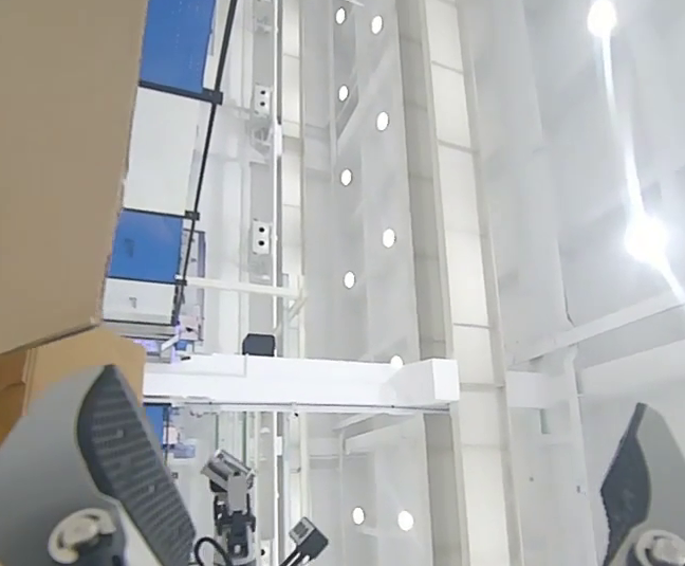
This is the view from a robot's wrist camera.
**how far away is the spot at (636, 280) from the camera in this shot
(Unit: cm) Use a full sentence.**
The estimated depth of the spot at (636, 280) from the camera is 411 centimeters.

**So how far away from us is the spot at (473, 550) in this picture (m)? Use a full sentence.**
The camera is separated from the spot at (473, 550) by 4.62 meters.

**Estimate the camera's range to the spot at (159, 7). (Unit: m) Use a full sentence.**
The range from the camera to the spot at (159, 7) is 2.69 meters.

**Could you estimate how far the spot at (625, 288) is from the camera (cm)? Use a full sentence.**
The spot at (625, 288) has a depth from the camera of 419 centimeters.

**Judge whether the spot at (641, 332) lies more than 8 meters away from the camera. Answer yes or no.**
no

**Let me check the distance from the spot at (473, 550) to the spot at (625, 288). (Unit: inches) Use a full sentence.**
In the real scene, the spot at (473, 550) and the spot at (625, 288) are separated by 114 inches, point to point.

